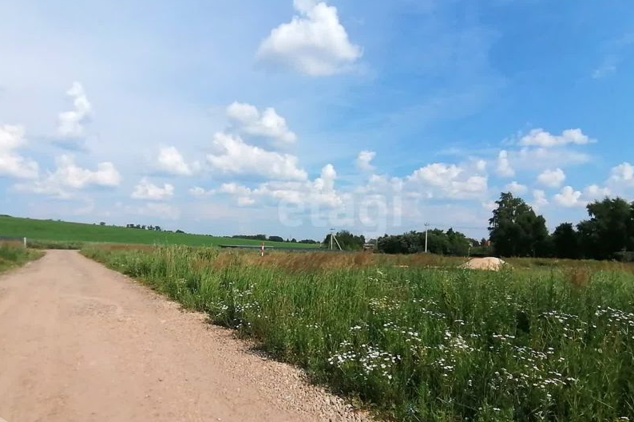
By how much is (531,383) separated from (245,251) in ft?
63.0

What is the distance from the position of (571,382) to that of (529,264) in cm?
2530

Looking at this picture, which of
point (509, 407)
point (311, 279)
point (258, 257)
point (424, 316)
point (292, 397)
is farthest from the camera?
point (258, 257)

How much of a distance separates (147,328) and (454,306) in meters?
5.83

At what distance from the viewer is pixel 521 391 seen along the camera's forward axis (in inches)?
182

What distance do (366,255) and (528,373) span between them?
13.0 metres

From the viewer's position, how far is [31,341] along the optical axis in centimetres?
805

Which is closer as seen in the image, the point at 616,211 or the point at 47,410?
the point at 47,410

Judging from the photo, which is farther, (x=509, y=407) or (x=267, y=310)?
(x=267, y=310)

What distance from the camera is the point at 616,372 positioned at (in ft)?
15.4

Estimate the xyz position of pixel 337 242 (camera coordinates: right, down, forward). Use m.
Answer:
(1.01, 1.57, 23.15)

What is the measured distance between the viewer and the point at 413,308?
327 inches

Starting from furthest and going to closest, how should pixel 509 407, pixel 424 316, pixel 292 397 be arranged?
pixel 424 316
pixel 292 397
pixel 509 407

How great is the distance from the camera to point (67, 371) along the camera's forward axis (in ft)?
20.7

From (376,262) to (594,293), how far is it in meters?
9.51

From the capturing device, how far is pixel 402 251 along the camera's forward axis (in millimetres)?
45106

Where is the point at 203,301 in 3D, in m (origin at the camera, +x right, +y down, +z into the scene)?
(-2.84, 2.27, 12.12)

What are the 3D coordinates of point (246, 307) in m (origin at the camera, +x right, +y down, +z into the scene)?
(-1.40, 1.94, 9.61)

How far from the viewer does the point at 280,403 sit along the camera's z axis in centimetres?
536

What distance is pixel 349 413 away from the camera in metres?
5.04

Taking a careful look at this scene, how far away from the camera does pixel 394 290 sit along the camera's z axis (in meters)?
10.5

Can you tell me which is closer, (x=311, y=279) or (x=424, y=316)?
(x=424, y=316)

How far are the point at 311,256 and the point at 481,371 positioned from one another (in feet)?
39.7
